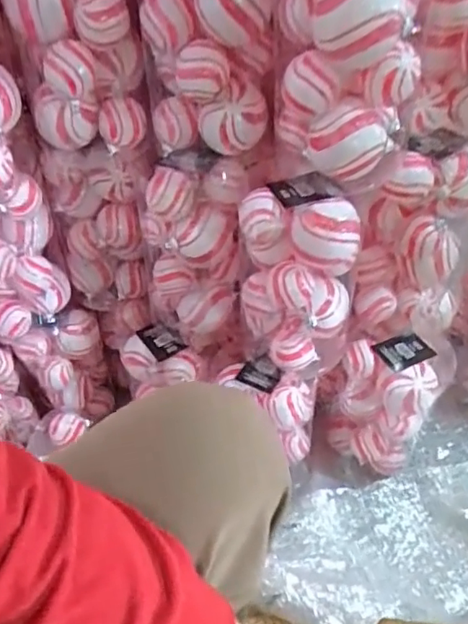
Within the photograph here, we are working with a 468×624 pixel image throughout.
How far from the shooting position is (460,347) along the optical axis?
3.330 feet

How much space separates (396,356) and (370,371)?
3.6 centimetres

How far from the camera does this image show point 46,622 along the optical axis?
0.817 feet

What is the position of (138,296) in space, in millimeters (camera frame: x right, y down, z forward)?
(-135, -19, 798)

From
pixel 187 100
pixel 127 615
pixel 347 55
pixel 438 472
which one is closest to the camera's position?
pixel 127 615

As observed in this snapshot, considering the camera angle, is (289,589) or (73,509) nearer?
(73,509)

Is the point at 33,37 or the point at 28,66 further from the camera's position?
the point at 28,66

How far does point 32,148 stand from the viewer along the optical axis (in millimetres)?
649

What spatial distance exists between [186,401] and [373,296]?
0.414m

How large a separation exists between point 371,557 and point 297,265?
1.332 feet

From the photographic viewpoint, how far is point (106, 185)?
2.215 feet

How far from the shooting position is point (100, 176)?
66.0 centimetres

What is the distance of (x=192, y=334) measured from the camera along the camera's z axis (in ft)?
2.383

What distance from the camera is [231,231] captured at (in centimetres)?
65.0

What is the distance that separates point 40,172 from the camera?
2.169 ft

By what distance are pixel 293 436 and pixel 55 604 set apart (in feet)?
1.744

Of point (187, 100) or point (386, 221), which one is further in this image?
point (386, 221)

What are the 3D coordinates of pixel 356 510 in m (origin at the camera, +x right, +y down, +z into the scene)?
(0.168, 0.273, 0.773)

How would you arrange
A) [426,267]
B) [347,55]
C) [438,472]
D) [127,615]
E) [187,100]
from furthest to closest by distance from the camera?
[438,472] > [426,267] > [187,100] > [347,55] > [127,615]

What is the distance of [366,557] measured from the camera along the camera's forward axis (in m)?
0.729

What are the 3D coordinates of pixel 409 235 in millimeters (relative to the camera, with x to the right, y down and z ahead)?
(190, -80, 660)

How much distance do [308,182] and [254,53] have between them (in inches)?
4.93

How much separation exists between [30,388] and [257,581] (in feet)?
2.073
